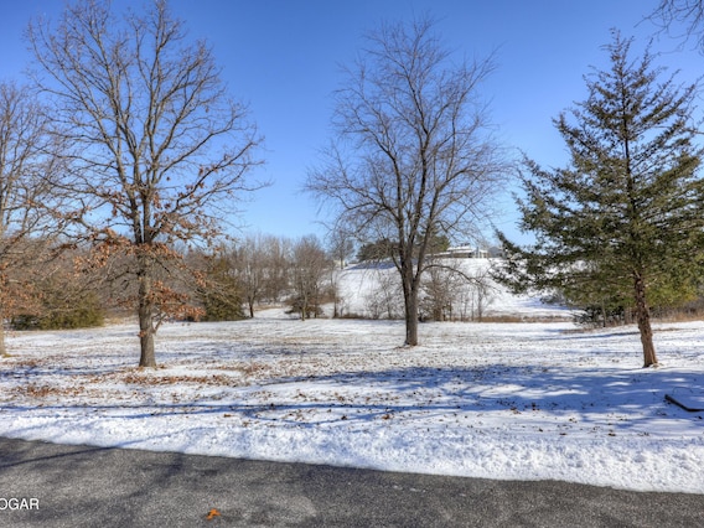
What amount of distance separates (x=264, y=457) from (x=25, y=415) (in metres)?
4.85

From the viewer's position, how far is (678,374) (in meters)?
9.07

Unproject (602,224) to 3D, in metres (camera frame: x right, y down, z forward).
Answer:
(5.66, -0.88, 9.87)

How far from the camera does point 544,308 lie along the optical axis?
47275 millimetres

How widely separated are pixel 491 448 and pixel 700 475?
75.9 inches

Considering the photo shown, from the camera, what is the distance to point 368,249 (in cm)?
1909

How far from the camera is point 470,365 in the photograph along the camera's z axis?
12.8 metres

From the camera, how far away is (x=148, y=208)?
12183 mm

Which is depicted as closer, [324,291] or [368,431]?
[368,431]

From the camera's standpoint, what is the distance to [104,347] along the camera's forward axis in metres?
22.2

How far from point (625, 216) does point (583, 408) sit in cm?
519

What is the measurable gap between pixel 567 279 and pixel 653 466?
7.21 meters

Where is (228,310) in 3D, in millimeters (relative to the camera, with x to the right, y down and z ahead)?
(-12642, 4779, 44159)

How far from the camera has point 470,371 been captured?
37.5 ft

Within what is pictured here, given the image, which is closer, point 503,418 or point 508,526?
point 508,526

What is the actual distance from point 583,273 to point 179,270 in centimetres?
1097

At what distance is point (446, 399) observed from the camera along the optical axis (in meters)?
7.96

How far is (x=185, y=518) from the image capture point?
3732 mm

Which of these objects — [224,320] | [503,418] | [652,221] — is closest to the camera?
[503,418]

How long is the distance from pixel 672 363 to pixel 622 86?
7027mm

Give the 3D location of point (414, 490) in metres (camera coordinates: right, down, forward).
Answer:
(0.60, 2.19, 4.20)

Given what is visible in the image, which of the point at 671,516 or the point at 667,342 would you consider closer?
the point at 671,516

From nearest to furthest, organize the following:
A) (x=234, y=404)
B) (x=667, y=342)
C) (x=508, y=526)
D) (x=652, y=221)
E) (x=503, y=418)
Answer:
(x=508, y=526) < (x=503, y=418) < (x=234, y=404) < (x=652, y=221) < (x=667, y=342)
